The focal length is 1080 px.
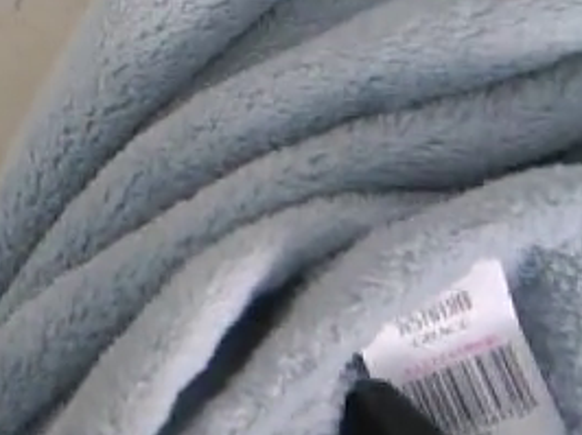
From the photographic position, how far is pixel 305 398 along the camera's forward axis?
18.4 cm

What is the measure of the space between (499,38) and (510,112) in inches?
0.58

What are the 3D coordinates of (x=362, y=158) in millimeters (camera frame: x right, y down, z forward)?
(13, -11, 202)

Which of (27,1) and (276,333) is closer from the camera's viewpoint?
(276,333)

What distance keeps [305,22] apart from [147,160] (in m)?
0.05

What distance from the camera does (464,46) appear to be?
0.671ft

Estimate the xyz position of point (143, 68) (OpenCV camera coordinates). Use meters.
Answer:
(-0.030, -0.030, 0.215)

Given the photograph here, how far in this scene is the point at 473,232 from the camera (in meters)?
0.19

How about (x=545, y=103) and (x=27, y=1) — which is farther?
(x=27, y=1)

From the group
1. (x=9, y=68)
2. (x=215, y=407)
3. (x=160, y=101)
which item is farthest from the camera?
(x=9, y=68)

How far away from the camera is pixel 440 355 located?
0.703 ft

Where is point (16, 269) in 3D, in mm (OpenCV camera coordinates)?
(-56, 11, 216)

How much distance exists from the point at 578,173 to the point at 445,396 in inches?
2.05

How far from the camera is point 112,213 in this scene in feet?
0.68

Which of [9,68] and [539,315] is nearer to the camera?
[539,315]

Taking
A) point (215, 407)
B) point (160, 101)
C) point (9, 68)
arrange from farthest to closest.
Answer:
point (9, 68)
point (160, 101)
point (215, 407)

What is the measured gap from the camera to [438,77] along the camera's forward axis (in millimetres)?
207

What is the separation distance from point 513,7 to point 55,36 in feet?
0.38

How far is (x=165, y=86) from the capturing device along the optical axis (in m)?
0.22

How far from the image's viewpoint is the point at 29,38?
10.40 inches

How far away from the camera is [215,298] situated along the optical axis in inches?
7.01

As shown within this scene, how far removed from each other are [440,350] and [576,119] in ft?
0.17

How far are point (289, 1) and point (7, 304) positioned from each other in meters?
0.09
